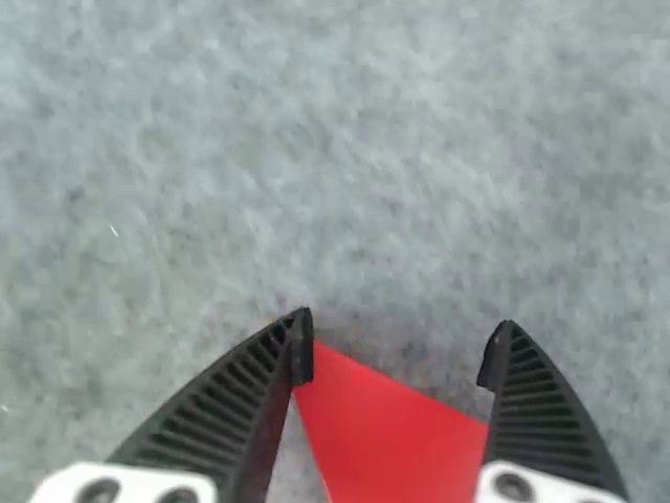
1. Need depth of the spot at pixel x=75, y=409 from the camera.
4.9 inches
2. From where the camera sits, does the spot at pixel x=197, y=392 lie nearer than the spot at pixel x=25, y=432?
yep
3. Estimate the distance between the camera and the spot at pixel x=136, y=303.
5.1 inches
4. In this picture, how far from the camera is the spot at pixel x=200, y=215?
5.2 inches
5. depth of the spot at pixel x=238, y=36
5.5 inches
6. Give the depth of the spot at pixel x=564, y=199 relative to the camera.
5.5 inches
